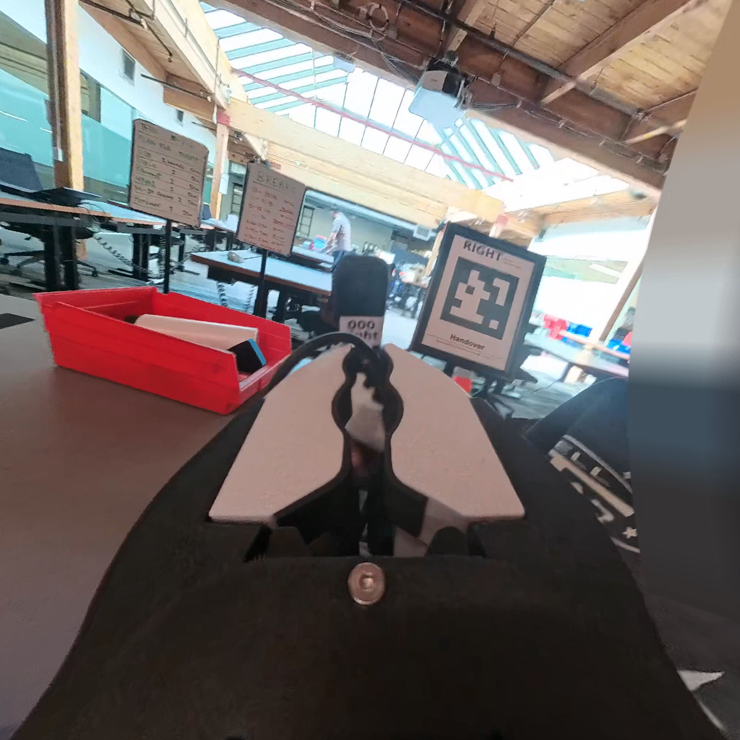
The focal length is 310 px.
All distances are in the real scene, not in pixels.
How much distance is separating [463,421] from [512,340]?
2.236 feet

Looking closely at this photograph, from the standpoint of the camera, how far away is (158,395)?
0.452 m

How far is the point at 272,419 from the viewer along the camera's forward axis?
8.7 centimetres

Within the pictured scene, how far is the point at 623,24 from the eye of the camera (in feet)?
8.676

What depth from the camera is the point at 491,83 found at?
11.182 feet

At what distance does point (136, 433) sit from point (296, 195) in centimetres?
132.7

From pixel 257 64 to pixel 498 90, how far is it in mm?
3883

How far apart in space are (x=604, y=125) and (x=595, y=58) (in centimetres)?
102.1

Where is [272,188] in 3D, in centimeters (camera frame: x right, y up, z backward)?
(-42.1, 78.2, -133.9)

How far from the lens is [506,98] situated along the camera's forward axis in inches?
138.32

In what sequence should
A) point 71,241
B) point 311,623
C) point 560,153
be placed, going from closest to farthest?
point 311,623
point 71,241
point 560,153

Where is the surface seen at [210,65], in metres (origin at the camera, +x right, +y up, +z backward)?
(-2.474, 4.730, -4.820)

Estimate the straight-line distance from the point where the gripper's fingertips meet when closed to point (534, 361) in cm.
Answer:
532.4

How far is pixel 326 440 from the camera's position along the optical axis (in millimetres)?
80

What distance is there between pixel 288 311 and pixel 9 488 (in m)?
3.298

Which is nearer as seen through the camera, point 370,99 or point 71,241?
point 71,241

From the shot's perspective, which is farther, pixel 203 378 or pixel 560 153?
pixel 560 153

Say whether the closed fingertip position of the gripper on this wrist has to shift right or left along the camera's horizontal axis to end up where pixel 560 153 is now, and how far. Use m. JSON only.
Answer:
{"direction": "right", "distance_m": 2.326}

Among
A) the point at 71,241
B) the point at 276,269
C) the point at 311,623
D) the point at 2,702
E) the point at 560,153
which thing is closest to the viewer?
the point at 311,623

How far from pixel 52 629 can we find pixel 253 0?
4.875 meters

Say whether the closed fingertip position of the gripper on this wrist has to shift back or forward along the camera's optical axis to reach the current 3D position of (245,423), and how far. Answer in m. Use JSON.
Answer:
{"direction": "back", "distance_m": 0.058}

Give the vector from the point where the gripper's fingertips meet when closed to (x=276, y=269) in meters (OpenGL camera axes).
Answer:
(-0.595, 0.630, -1.834)

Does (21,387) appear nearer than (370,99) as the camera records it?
Yes

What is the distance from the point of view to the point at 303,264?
112.06 inches

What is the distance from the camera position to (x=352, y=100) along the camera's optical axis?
4.947 m

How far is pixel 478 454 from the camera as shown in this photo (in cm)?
7.6

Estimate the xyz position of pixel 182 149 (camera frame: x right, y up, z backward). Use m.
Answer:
(-0.752, 0.885, -1.248)
